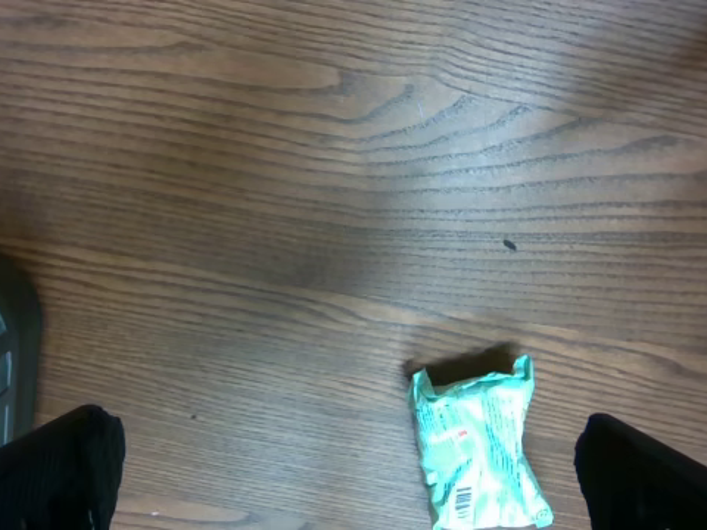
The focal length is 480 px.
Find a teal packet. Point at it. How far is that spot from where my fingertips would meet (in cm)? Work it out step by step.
Where the fingertips would meet: at (340, 435), depth ≈ 9.5 cm
Teal packet: at (485, 495), depth ≈ 28.4 cm
Ahead = object depth - fingertip depth = 28.4 - 9.5 = 18.9 cm
Right of the fingertips ≈ 8.4 cm
Down from the fingertips ≈ 10.3 cm
Total distance = √(ahead² + right² + down²) = √(18.9² + 8.4² + 10.3²) = 23.1 cm
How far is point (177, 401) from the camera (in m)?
0.299
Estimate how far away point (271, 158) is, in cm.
26.3
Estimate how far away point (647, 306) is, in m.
0.281
